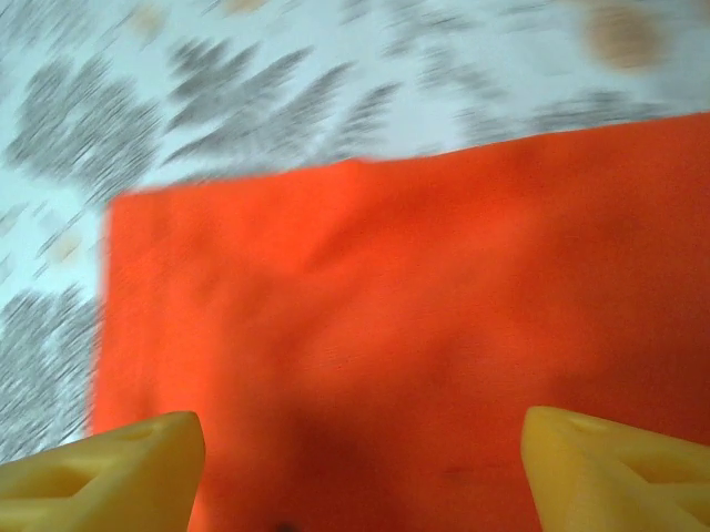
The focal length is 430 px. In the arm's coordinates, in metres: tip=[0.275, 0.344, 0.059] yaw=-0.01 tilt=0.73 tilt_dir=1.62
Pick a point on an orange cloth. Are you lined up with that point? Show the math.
Orange cloth: at (361, 321)
Where the gripper would land, going straight down: (369, 421)
Offset right in the picture ≈ -0.002 m
Offset up in the picture ≈ 0.029 m
Picture right, in the arm's axes = (cos(yaw), sin(yaw)) = (cos(-0.01), sin(-0.01)) = (1.000, -0.010)
Picture up, in the arm's axes = (-sin(yaw), cos(yaw)) = (0.010, 1.000)
Move = offset right × picture right + offset up × picture up = -0.002 × (1.000, -0.010) + 0.029 × (0.010, 1.000) = (-0.002, 0.029) m
Target = tip + move = (0.275, 0.344) + (-0.002, 0.029) = (0.273, 0.373) m
Distance to move = √((-0.002)² + 0.029²) = 0.029 m
Lined up (within 0.02 m)? 0.029 ≥ 0.02, so no
